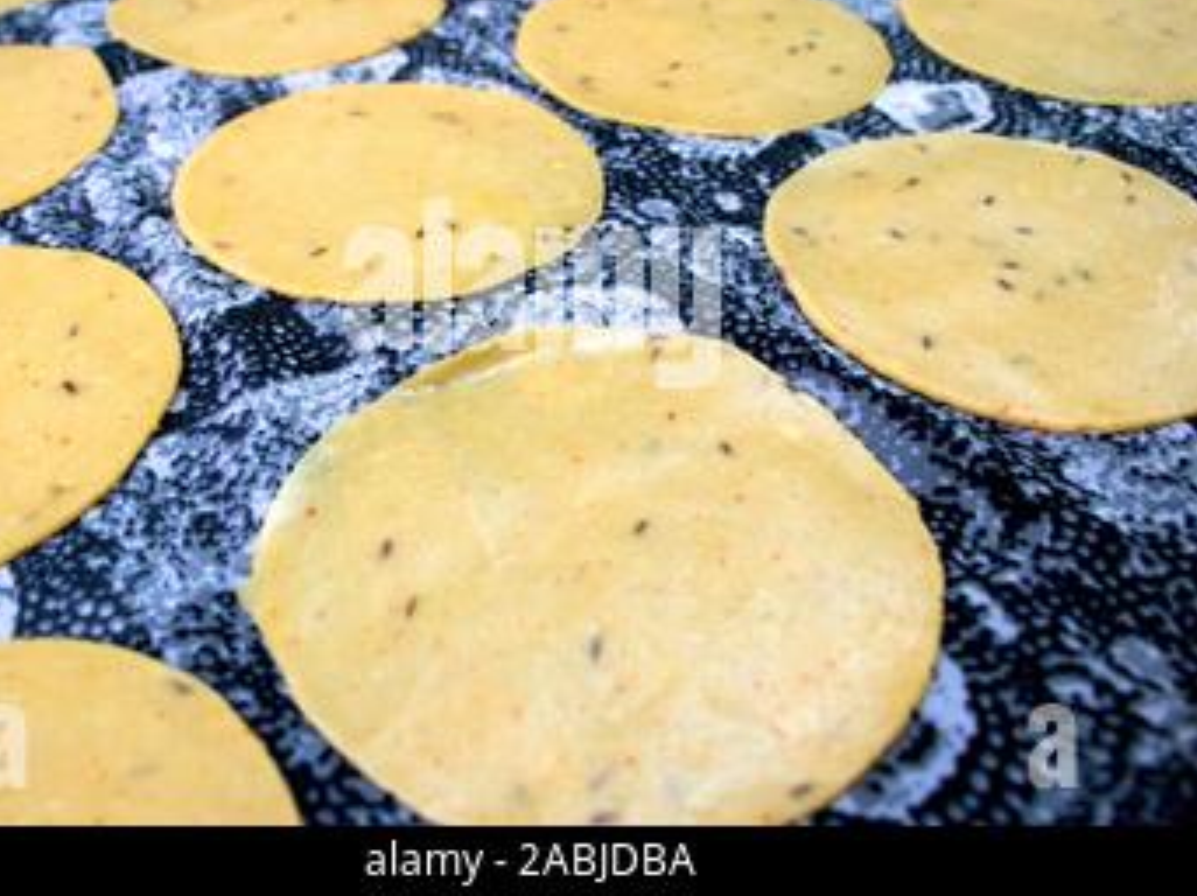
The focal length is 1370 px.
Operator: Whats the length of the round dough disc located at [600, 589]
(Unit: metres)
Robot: 0.155 m
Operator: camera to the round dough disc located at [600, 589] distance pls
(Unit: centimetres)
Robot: 31.0 cm
